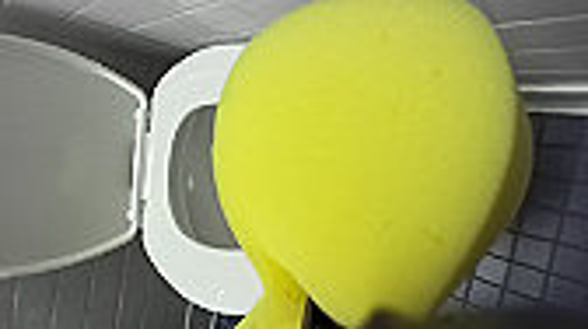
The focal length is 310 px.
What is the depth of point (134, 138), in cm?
57.2
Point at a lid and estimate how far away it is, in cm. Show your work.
Position in the image: (71, 103)
Endpoints: (73, 54), (73, 260)
Size in pixels = 260 - 54 = 206 px
Actual size ≈ 34.8 cm
Depth = focal length * actual size / size in pixels = 310 * 34.8 / 206 = 52.4 cm
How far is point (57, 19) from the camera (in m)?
0.570
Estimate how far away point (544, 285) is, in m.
0.509
